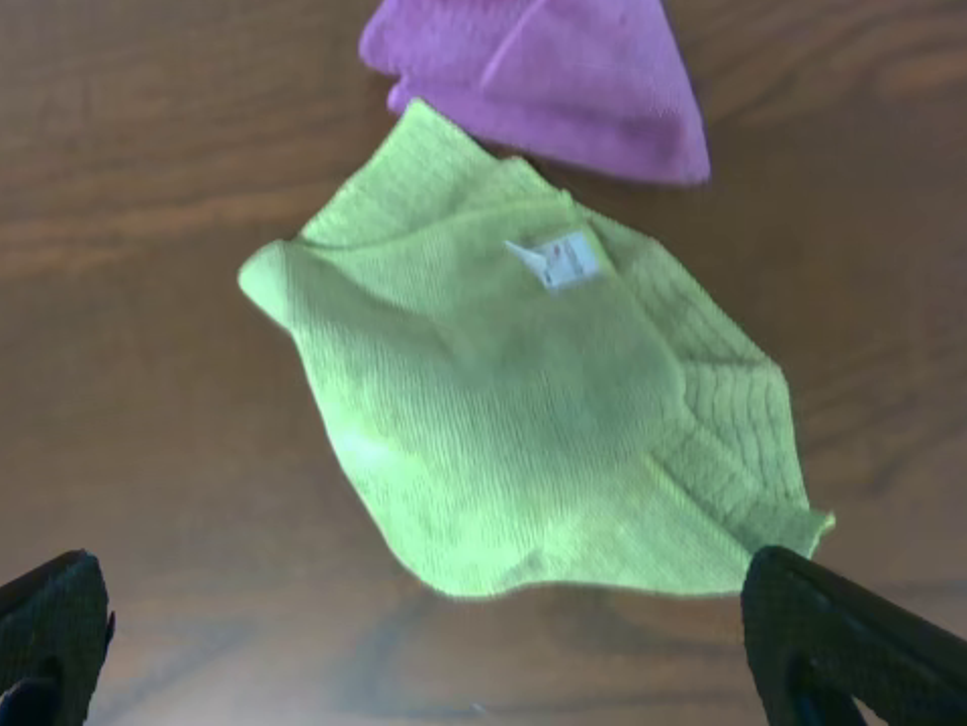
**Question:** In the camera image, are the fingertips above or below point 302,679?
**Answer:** Above

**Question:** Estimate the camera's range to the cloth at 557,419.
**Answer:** Roughly 23.3 cm

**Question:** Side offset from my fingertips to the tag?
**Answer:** Right: 6.2 cm

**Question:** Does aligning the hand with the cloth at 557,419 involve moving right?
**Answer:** Yes

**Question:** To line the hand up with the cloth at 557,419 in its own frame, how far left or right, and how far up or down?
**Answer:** Right: 5.0 cm / down: 4.5 cm

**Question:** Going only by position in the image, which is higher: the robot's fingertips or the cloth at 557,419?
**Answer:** The cloth at 557,419

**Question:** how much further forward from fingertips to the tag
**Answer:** Roughly 20.1 cm

